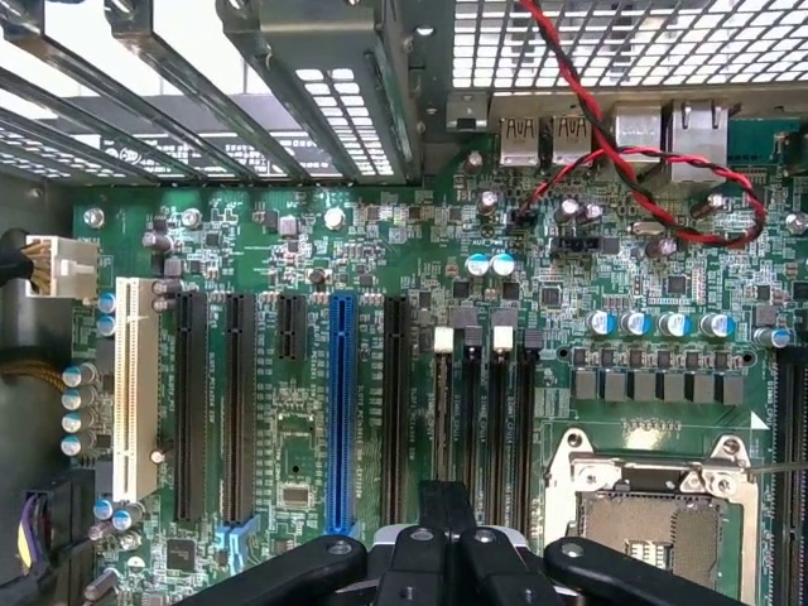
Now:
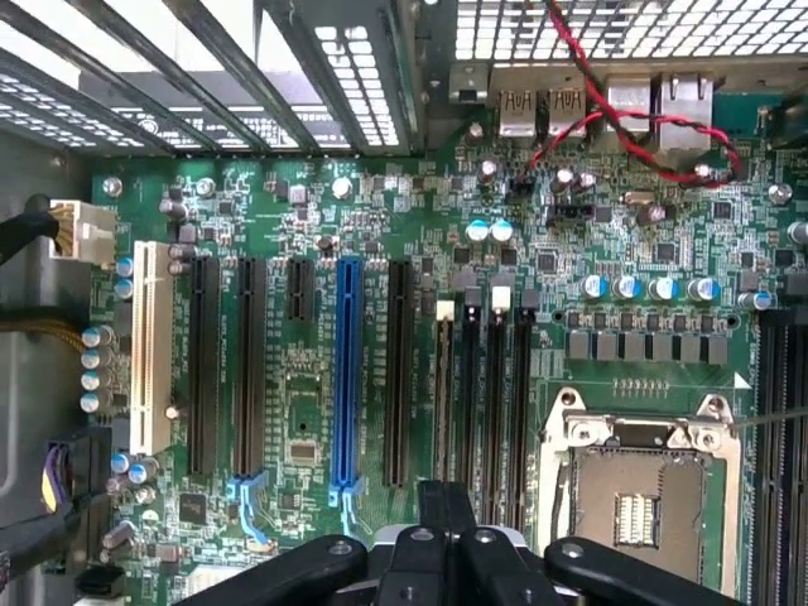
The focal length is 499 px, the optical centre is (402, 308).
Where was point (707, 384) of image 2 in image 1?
[722, 424]
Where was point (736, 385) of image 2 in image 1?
[753, 426]
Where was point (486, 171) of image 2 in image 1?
[486, 202]
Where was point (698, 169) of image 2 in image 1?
[712, 199]
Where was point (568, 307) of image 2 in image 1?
[574, 343]
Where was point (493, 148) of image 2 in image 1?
[493, 175]
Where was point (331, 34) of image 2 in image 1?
[314, 76]
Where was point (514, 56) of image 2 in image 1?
[515, 84]
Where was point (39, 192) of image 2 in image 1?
[15, 226]
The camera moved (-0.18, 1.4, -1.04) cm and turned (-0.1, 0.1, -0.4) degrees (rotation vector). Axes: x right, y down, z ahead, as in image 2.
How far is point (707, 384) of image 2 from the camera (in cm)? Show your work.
Match in image 1: (722, 424)
Lens distortion: small
With the camera's turn undone = (722, 424) rotated by (0.1, -0.1, 0.4) degrees = (720, 425)
Parallax in y = 425 − 384 = 41 px
Pixels from centre = 425 − 308 = 117 px
Depth = (focal length × move down − pixels from centre × move ahead) / parallax = (499 × 1.4 − 117 × (-1.04)) / 41 = (698.6 − (-121.68)) / 41 = 820.28 / 41 = 20.0 cm
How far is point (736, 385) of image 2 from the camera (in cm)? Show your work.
Match in image 1: (753, 426)
Lens distortion: small
With the camera's turn undone = (753, 426) rotated by (0.1, -0.1, 0.4) degrees = (751, 427)
Parallax in y = 427 − 385 = 42 px
Pixels from centre = 427 − 308 = 119 px
Depth = (focal length × move down − pixels from centre × move ahead) / parallax = (499 × 1.4 − 119 × (-1.04)) / 42 = (698.6 − (-123.76)) / 42 = 822.36 / 42 = 19.6 cm
